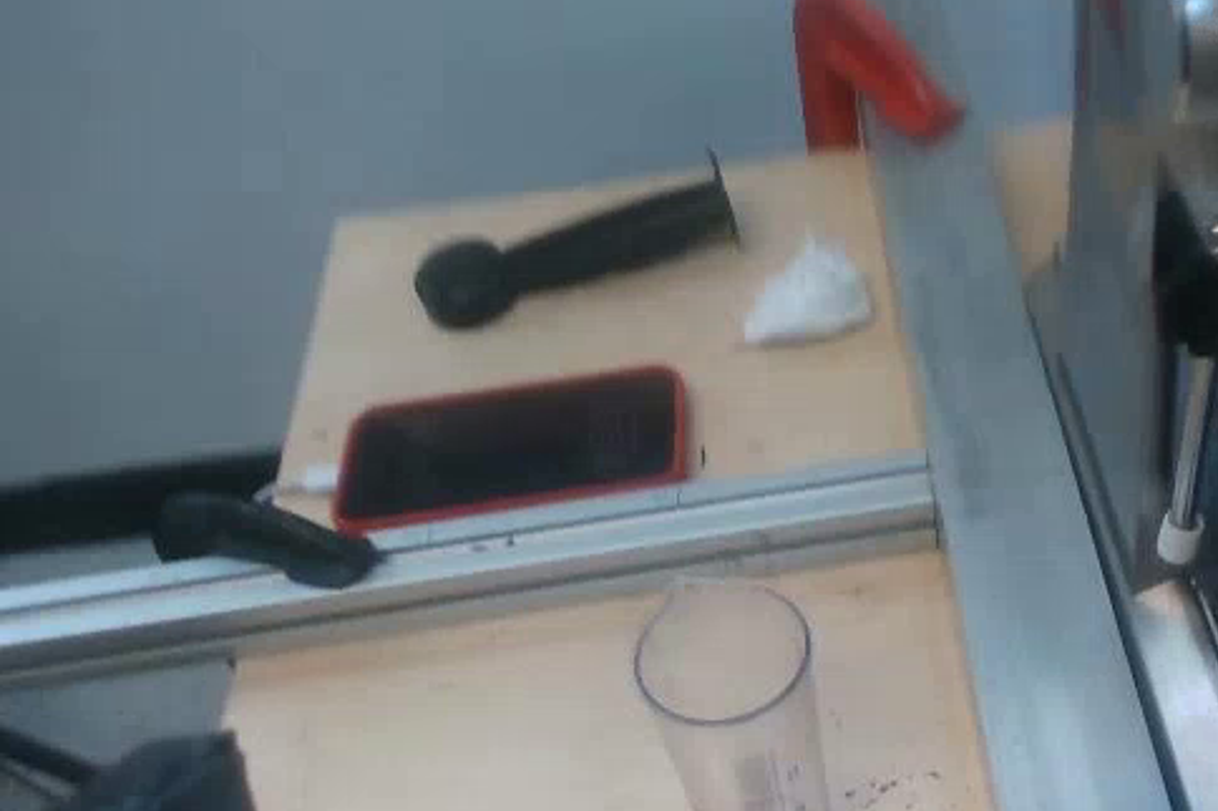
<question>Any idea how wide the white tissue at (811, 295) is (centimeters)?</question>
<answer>5 centimeters, roughly.</answer>
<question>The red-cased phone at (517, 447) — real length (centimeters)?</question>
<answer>It's about 15 centimeters long.</answer>
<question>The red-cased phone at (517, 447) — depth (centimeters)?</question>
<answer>Its depth is about 66 centimeters.</answer>
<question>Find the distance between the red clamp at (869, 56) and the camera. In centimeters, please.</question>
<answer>74 centimeters.</answer>
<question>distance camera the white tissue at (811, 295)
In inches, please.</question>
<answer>27 inches or so.</answer>
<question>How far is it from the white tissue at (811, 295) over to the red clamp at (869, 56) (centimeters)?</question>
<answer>That's roughly 13 centimeters.</answer>
